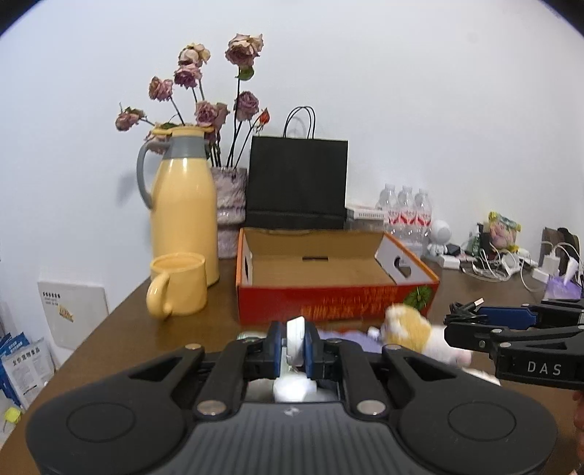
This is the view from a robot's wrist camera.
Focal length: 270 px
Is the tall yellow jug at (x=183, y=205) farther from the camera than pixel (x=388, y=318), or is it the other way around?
The tall yellow jug at (x=183, y=205) is further away.
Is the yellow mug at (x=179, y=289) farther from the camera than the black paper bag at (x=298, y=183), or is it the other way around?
The black paper bag is further away.
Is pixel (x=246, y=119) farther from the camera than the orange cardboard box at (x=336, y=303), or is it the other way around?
Pixel (x=246, y=119) is further away.
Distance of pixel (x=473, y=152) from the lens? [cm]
It's roughly 75.8 cm from the lens.
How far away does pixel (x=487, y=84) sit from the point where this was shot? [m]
Its depth is about 0.665 m.
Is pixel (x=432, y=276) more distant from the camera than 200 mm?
Yes.
